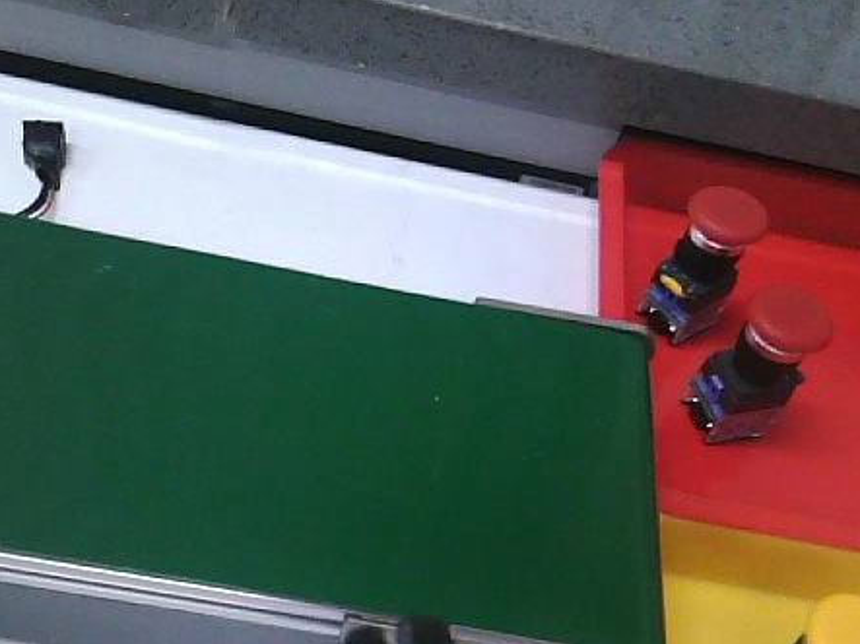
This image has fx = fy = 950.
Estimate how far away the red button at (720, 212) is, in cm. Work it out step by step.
Actual size ≈ 3.7 cm
Endpoints: (691, 198), (764, 234)
Apparent size = √((764 - 691)² + (234 - 198)²) = 81 px
Distance from the camera = focal length × actual size / apparent size = 950 × 3.7 / 81 = 43.4 cm
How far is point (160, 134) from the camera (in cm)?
54.3
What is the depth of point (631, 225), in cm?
55.1
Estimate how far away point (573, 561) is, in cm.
33.7
